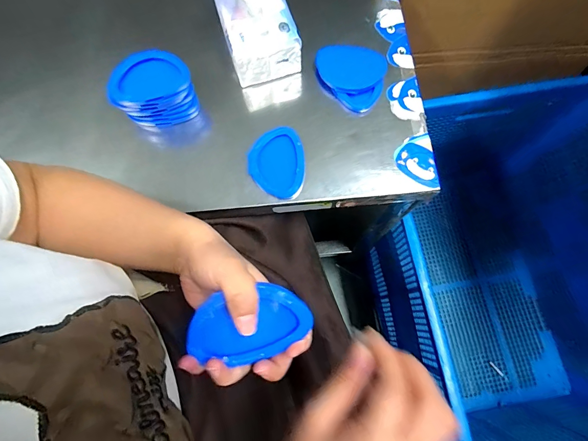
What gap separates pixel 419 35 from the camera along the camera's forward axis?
66.1 cm

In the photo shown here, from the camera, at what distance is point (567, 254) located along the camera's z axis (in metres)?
0.956

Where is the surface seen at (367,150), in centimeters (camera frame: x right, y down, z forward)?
(9.9, -9.5, 44.5)

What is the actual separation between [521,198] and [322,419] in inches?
43.00

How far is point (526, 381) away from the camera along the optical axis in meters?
0.966

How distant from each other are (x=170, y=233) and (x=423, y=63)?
67.8 centimetres

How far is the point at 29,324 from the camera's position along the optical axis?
0.605ft

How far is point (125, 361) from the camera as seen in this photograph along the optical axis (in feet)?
0.713

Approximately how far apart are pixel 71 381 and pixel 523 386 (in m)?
1.183

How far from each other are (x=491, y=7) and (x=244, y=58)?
0.500 m

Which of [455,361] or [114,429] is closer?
[114,429]

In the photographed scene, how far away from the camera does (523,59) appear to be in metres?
0.722

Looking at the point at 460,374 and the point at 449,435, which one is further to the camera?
the point at 460,374

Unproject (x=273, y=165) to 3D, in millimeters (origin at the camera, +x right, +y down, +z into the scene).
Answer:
(-27, -72, 437)

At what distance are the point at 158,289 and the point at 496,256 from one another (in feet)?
3.775

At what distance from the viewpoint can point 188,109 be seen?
0.451m

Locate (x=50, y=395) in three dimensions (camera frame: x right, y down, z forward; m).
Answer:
(-0.129, 0.092, 0.179)

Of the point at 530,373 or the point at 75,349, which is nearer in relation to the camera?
the point at 75,349

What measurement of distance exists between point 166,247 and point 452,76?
0.753 metres

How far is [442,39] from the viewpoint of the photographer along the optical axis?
669mm

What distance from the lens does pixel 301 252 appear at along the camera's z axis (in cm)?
53.6

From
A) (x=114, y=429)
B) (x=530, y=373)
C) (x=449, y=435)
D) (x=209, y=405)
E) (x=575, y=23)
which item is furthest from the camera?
(x=530, y=373)

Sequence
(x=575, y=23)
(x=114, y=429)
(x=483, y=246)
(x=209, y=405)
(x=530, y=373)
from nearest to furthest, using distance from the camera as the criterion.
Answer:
(x=114, y=429) → (x=209, y=405) → (x=575, y=23) → (x=530, y=373) → (x=483, y=246)
